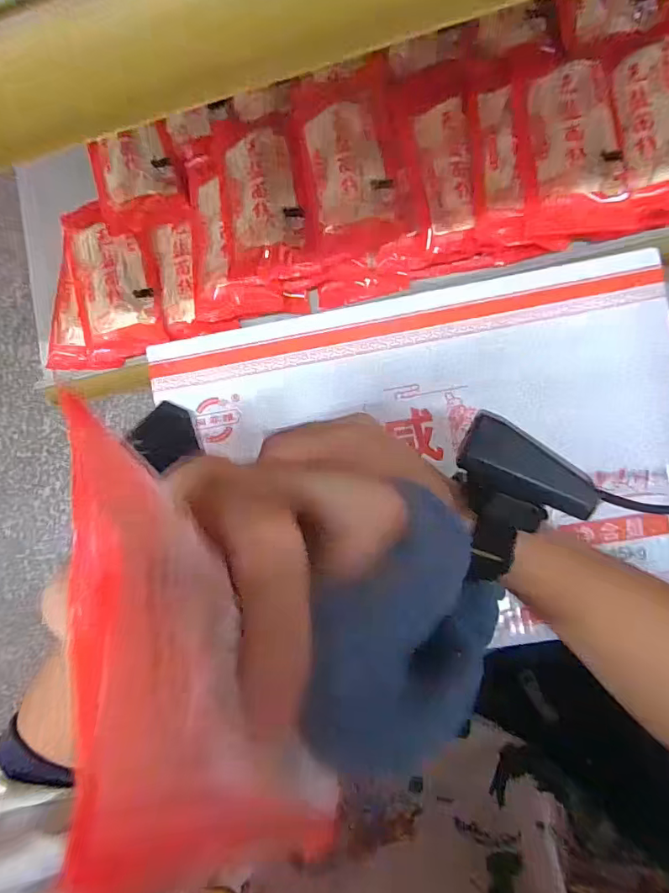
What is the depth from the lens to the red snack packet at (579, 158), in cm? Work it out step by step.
Edge pixels: (580, 58), (586, 238)
Physical span across the view ≈ 14.4 cm
Span in the image = √((586 − 580)² + (238 − 58)²) = 180 px
Focal length ≈ 480 px
Distance from the camera = focal length × physical span / span in the image = 480 × 14.4 / 180 = 38.4 cm
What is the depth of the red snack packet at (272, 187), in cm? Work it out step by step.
Edge pixels: (258, 119), (274, 279)
Physical span across the view ≈ 14.1 cm
Span in the image = √((274 − 258)² + (279 − 119)²) = 161 px
Distance from the camera = focal length × physical span / span in the image = 480 × 14.1 / 161 = 42.0 cm
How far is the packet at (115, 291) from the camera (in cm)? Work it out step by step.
Edge pixels: (94, 202), (131, 358)
Physical span across the view ≈ 15.5 cm
Span in the image = √((131 − 94)² + (358 − 202)²) = 160 px
Distance from the camera = focal length × physical span / span in the image = 480 × 15.5 / 160 = 46.5 cm
